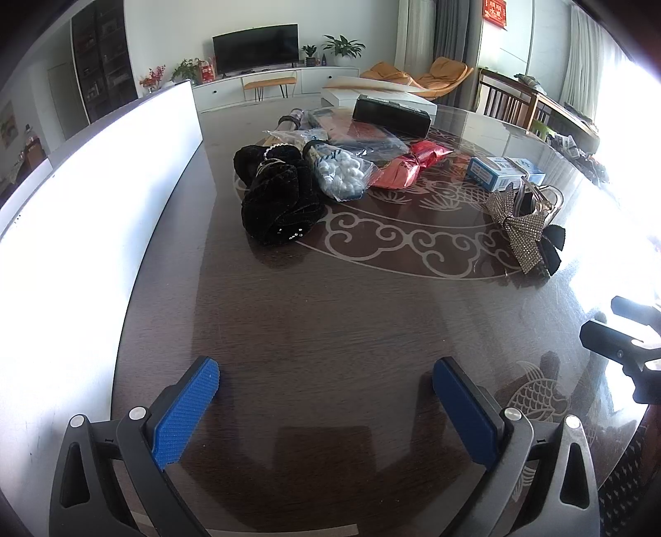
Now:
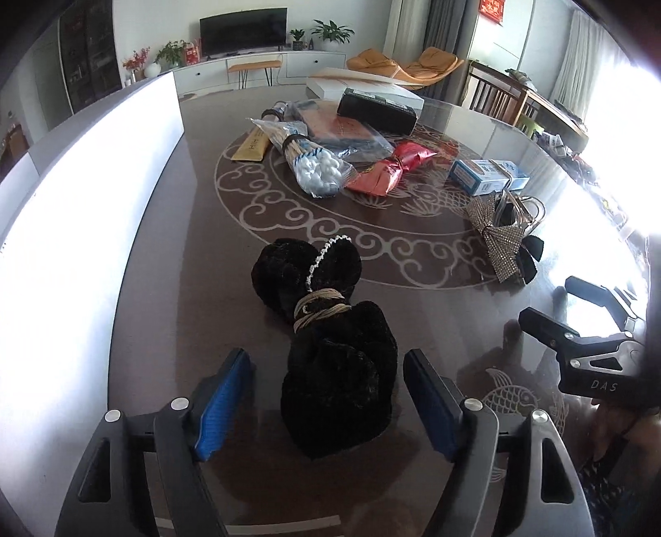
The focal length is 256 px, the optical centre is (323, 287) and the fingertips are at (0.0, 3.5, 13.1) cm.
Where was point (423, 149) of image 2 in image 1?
[438, 147]
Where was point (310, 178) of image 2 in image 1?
[332, 182]
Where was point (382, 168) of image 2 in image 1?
[399, 163]
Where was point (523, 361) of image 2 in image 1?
[554, 352]
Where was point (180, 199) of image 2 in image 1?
[199, 198]
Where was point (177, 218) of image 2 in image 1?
[196, 215]
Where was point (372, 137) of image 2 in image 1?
[387, 139]
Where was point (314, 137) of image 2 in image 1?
[331, 140]
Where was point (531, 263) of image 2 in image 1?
[554, 254]
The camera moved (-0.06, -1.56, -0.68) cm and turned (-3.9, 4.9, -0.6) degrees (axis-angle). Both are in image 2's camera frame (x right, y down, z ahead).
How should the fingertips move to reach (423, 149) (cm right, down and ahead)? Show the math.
Same point in image 1: (438, 147)
Lens distortion: too large to triangulate
Estimated depth ≈ 21.4 cm
Right of the camera ≈ 9.9 cm
Down from the camera ≈ -13.7 cm
Offset = (right, down, depth) - fingertips = (9.9, -13.7, 21.4) - (0.0, 3.5, 13.1) = (9.9, -17.2, 8.3) cm
Between the fingers? no
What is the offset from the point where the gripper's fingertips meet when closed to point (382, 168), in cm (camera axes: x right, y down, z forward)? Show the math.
Same point in image 1: (399, 163)
Lens distortion: too large to triangulate
Estimated depth ≈ 18.7 cm
Right of the camera ≈ 4.8 cm
Down from the camera ≈ -9.6 cm
Offset = (right, down, depth) - fingertips = (4.8, -9.6, 18.7) - (0.0, 3.5, 13.1) = (4.8, -13.1, 5.6) cm
Between the fingers? no
